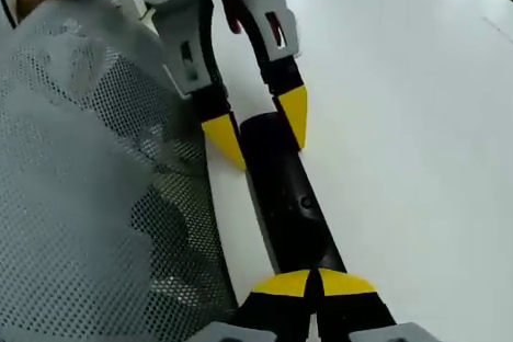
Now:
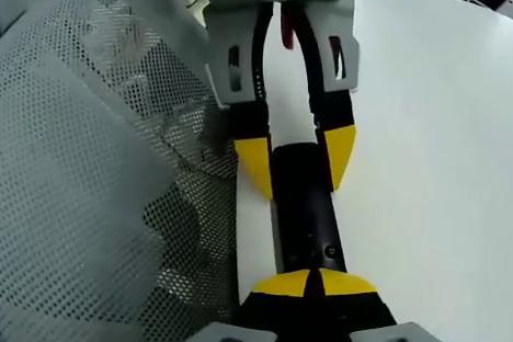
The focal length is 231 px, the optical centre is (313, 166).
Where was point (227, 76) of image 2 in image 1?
[183, 69]
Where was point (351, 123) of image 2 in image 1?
[301, 83]
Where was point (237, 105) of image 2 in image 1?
[197, 92]
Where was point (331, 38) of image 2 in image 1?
[268, 14]
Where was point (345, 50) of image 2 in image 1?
[282, 22]
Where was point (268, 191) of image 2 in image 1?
[240, 162]
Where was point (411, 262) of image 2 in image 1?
[387, 206]
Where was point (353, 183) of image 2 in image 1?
[317, 143]
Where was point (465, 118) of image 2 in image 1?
[419, 69]
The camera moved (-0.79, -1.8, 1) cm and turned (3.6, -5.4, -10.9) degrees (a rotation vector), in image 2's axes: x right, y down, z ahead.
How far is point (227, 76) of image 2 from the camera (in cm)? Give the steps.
In image 1: (183, 69)
Lens distortion: too large to triangulate
Depth ≈ 12.5 cm
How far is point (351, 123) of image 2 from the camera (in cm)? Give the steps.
In image 1: (301, 83)
Lens distortion: small
Corrected for the turn = (301, 83) rotated by (-3.6, 5.4, 10.9) degrees = (337, 100)
Shift in y = 100 − 123 = -23 px
Pixels from centre = 100 − 166 = -66 px
Depth = (focal length × move down − pixels from centre × move ahead) / shift = (231 × (-1.8) − (-66) × 1) / (-23) = (-415.8 − (-66)) / (-23) = -349.8 / (-23) = 15.2 cm
